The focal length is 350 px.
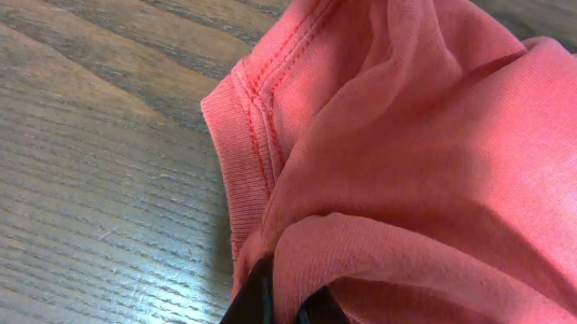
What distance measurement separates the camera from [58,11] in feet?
0.403

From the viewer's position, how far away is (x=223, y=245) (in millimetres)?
121

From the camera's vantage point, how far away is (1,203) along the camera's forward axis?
11.9 cm

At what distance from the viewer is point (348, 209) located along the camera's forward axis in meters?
0.111

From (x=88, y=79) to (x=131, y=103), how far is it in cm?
1.8

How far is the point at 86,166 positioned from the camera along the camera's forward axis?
120 mm

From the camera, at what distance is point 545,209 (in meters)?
0.115

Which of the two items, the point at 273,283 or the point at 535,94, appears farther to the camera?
the point at 535,94

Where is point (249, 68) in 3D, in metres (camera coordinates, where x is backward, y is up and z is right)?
(-0.116, 0.031, -0.013)

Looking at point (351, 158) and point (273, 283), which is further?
point (351, 158)

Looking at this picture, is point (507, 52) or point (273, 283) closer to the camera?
point (273, 283)

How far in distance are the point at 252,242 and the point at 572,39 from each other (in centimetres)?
13.8

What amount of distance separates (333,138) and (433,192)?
0.118 feet

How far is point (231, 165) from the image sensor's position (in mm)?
118

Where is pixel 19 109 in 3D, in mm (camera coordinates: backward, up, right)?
(-121, 19, -95)

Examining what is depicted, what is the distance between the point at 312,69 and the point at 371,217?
53 millimetres

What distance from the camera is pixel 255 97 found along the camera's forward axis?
0.384 ft

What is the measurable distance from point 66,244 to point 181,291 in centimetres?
4.3

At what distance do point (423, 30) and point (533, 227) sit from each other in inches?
2.88

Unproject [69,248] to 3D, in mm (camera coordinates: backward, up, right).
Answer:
(-119, -30, -75)

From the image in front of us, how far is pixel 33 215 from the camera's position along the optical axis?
11.9 cm
